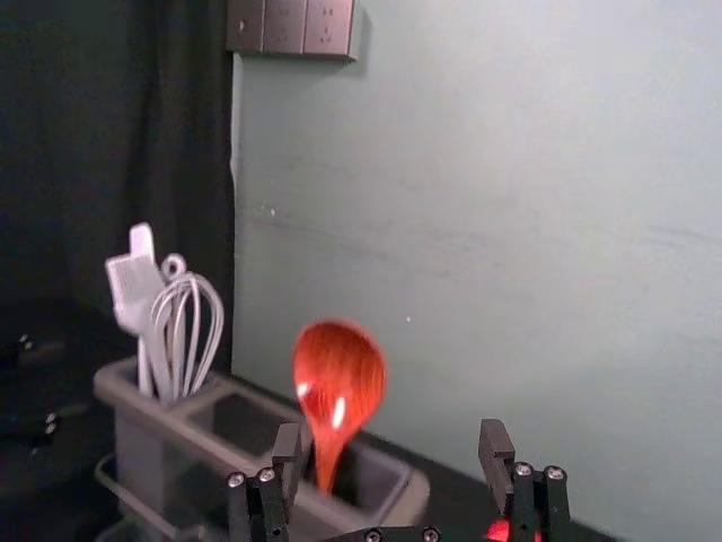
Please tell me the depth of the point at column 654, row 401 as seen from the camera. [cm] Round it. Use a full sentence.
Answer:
From the viewpoint of this photo, the point at column 654, row 401 is 67 cm away.
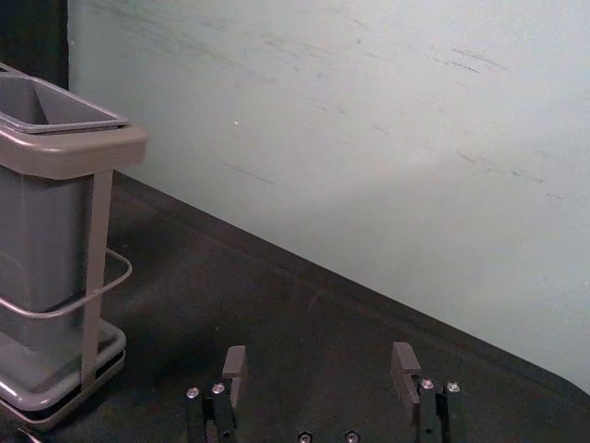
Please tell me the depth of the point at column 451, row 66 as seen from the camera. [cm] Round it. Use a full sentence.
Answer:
From the viewpoint of this photo, the point at column 451, row 66 is 58 cm away.
